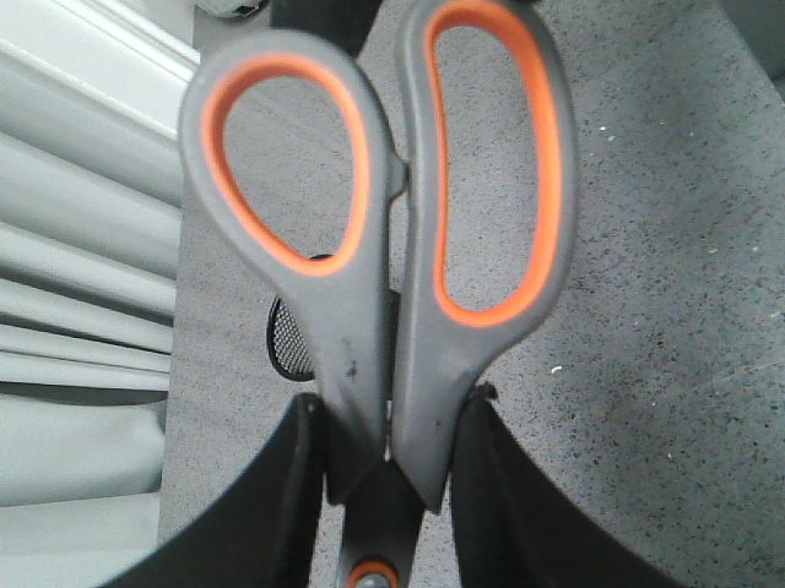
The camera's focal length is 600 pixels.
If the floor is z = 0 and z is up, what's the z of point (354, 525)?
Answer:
25.5 cm
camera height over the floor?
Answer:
34.7 cm
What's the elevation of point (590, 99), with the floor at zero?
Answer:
0.0 cm
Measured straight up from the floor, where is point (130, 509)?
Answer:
3.1 cm
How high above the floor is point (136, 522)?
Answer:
2.5 cm
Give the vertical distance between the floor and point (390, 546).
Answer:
24.9 cm
